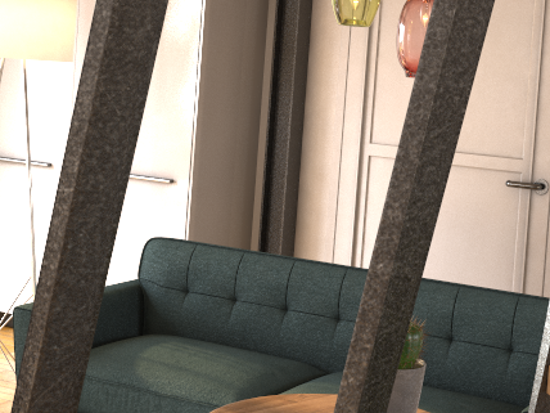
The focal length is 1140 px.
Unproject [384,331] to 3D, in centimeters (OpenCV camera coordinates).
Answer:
(6, 7, 63)

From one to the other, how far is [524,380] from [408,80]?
6.93 feet

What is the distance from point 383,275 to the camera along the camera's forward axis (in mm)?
622

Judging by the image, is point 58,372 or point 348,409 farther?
point 58,372

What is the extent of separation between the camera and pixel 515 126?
5.25 m

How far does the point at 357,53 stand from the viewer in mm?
5622

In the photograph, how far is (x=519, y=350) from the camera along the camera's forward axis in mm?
3801

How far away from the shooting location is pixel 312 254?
587 centimetres

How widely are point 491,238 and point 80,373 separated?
15.6ft

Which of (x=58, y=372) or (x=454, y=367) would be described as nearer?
(x=58, y=372)

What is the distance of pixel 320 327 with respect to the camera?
4.17m

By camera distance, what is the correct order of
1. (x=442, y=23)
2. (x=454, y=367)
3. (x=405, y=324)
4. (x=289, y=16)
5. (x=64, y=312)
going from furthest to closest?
(x=289, y=16), (x=454, y=367), (x=64, y=312), (x=405, y=324), (x=442, y=23)

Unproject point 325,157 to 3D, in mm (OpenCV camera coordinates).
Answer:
(258, -248, 5790)

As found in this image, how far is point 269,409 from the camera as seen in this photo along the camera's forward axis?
9.88 ft

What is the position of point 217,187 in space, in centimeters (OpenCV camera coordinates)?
(-28, -10, 572)

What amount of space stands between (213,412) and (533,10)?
9.62 feet

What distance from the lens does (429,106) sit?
605 millimetres

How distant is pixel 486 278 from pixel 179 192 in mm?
1523

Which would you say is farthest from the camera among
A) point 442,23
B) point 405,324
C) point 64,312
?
point 64,312

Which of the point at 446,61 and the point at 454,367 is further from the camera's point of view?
the point at 454,367

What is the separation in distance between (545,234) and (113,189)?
469cm

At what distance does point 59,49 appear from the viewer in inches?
178

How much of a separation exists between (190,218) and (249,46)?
3.07 ft
